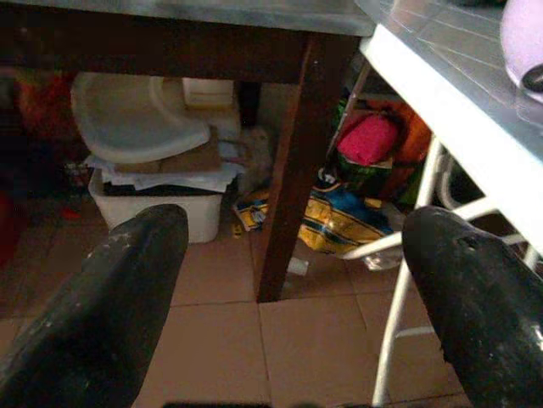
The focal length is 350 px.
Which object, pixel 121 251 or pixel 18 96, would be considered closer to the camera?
pixel 121 251

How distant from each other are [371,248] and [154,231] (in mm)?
718

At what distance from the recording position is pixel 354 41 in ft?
1.372

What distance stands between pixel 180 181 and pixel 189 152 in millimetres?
84

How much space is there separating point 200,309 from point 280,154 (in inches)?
18.66

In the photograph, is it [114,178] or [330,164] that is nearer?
[114,178]

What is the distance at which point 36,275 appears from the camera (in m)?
0.849

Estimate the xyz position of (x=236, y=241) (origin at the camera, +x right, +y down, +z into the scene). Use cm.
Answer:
(-10.9, 11.1, 98.9)

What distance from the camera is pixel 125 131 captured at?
0.830 m

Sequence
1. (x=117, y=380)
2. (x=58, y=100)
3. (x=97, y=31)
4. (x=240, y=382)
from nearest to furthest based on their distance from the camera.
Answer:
(x=117, y=380) → (x=97, y=31) → (x=240, y=382) → (x=58, y=100)

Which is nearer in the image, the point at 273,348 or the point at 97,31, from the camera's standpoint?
the point at 97,31

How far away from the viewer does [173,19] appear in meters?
0.371

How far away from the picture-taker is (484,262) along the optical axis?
0.068 metres

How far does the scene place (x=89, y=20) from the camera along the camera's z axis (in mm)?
359

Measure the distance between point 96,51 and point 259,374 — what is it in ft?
2.257

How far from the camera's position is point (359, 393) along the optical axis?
0.763 m

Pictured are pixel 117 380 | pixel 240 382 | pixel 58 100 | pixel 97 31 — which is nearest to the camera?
pixel 117 380

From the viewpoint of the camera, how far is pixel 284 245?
0.714 meters

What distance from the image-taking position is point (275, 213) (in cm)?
63.3

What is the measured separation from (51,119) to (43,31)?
1.950ft

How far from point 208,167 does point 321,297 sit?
1.452 feet

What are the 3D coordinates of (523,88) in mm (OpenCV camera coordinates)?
(194, -89, 268)

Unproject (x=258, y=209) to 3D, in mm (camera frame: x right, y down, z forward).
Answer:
(-43, 18, 929)
